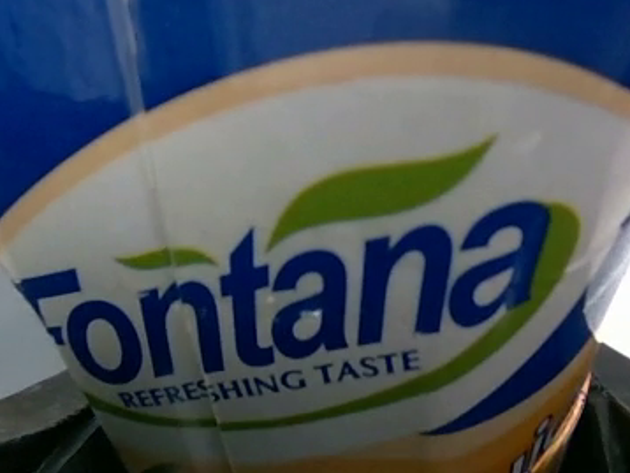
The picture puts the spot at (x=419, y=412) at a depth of 7.1 centimetres.
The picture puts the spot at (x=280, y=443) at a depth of 7.5 centimetres.
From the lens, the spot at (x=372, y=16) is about 4.8 centimetres away.
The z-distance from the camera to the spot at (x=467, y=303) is 6.2 centimetres.
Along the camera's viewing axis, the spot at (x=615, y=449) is 7.4 centimetres out.
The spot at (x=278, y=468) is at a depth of 7.7 centimetres.
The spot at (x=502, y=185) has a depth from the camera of 5.5 centimetres.
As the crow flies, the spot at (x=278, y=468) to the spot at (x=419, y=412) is 1.8 centimetres.
